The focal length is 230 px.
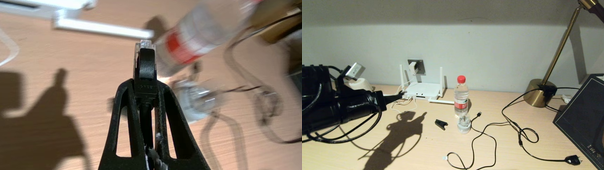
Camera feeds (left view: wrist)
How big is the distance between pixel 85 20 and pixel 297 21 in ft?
1.78

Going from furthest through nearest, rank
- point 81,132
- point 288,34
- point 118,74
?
point 288,34 > point 118,74 > point 81,132

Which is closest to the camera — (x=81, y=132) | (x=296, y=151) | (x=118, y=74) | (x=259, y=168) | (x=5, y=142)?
(x=5, y=142)

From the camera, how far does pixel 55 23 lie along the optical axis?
1.189 feet

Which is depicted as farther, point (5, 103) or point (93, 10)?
point (93, 10)

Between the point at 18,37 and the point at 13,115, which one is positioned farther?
the point at 18,37

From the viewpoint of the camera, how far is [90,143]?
0.31m

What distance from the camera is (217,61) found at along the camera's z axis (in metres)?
0.53

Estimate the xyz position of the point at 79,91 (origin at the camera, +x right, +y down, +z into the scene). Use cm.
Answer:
(-10.9, 0.9, 33.5)

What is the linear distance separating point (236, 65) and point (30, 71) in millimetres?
441

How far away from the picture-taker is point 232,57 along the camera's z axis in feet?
1.85

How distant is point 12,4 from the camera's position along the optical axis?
324 mm

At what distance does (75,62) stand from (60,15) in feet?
0.25

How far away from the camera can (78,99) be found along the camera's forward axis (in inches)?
12.97

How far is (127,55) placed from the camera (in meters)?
0.41

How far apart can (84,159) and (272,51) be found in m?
0.58

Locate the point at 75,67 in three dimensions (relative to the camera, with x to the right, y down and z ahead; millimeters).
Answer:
(-119, -27, 348)

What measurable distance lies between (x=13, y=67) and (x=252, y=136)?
0.45 meters

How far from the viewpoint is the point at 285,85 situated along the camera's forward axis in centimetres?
62.2

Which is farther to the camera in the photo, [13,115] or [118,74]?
[118,74]

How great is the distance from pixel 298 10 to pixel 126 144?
0.56 meters

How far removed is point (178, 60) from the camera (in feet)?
1.27

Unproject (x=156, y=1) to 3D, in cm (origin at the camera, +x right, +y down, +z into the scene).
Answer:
(1.1, -18.5, 52.3)
